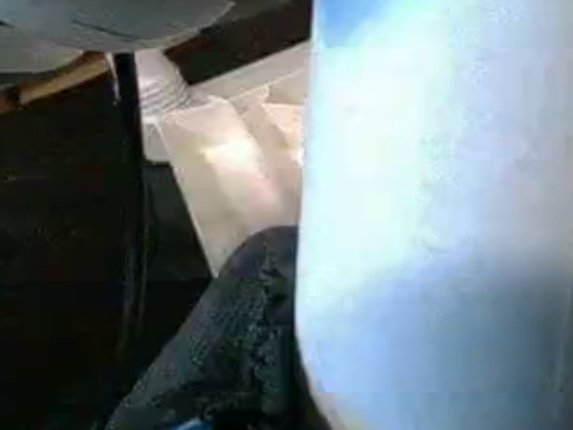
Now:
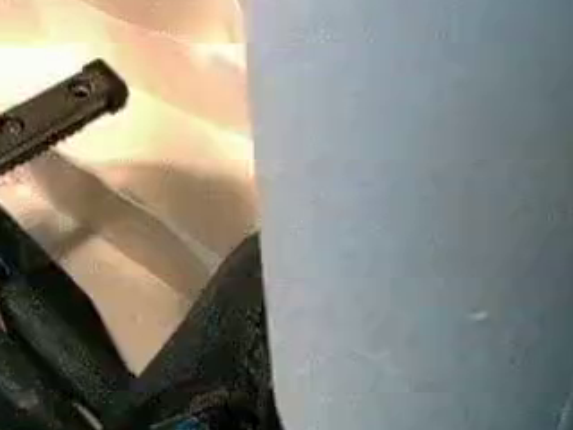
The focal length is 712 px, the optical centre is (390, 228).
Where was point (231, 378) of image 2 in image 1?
on the gripper
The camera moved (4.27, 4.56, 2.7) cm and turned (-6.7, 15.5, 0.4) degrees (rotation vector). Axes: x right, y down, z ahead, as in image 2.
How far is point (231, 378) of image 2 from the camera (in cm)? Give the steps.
Match in image 1: it moves with the camera, so can't triangulate
Depth ≈ 7.3 cm
